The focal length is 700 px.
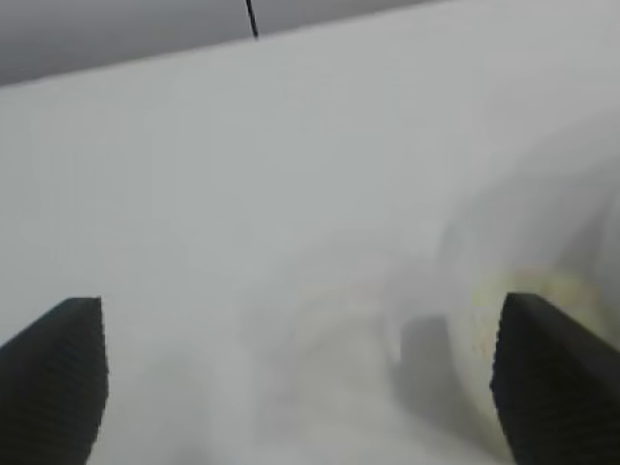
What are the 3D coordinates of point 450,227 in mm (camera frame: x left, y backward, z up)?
(-64, -316, 3)

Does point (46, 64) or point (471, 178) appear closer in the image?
point (471, 178)

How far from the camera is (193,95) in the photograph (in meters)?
0.43

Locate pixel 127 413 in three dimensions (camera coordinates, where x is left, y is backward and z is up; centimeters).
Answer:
(7.2, -28.1, -7.1)

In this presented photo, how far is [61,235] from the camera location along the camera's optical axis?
1.178ft

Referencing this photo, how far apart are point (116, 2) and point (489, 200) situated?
344mm

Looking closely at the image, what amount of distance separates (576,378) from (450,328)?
0.616 ft

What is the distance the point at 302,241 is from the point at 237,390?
79 millimetres

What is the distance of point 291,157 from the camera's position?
14.61 inches

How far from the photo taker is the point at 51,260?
348mm

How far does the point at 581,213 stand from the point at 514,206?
0.03m

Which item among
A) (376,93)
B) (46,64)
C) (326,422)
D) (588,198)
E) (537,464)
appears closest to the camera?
(537,464)

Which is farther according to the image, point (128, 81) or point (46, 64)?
point (46, 64)

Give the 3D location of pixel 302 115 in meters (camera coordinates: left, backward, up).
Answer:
(0.004, -0.394, 0.067)

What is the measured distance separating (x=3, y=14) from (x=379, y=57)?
29.5 cm

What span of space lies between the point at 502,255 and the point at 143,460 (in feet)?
0.54

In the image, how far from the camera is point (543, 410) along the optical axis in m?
0.11

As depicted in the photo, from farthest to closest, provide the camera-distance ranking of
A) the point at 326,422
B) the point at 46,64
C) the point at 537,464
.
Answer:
the point at 46,64 > the point at 326,422 > the point at 537,464

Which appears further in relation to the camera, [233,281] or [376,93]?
[376,93]

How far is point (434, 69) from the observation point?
0.40 metres

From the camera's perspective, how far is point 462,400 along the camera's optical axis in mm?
260

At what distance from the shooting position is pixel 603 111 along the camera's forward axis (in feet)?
1.16

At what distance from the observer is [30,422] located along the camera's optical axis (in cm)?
9.3
